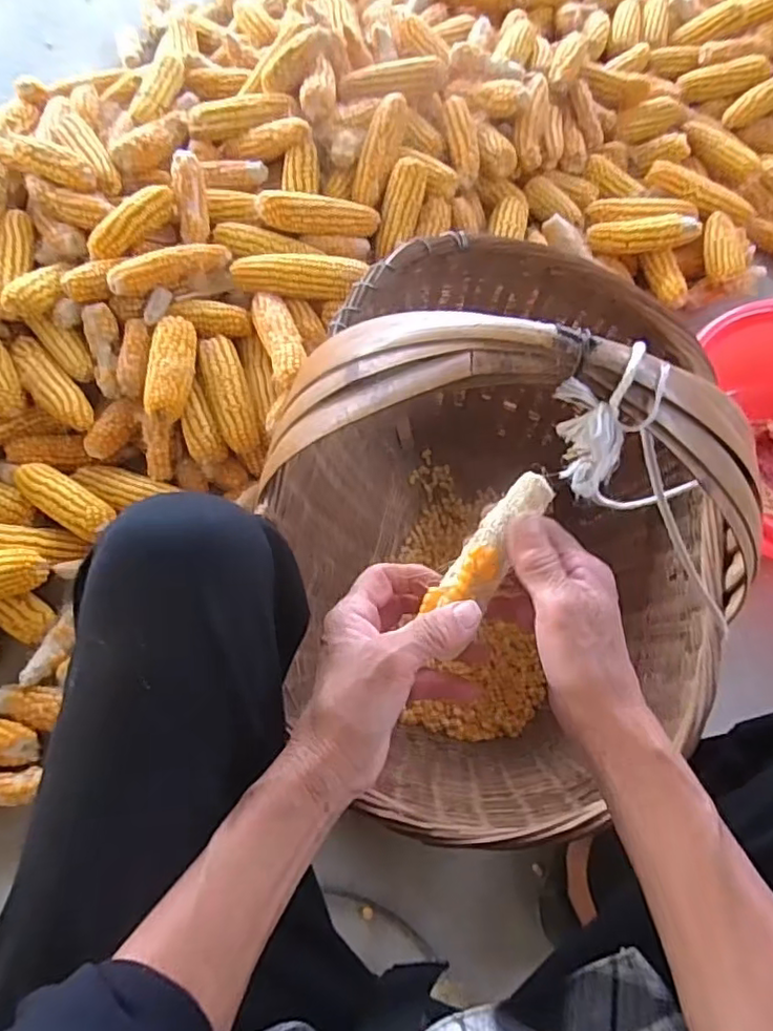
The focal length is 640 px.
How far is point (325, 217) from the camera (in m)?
0.848
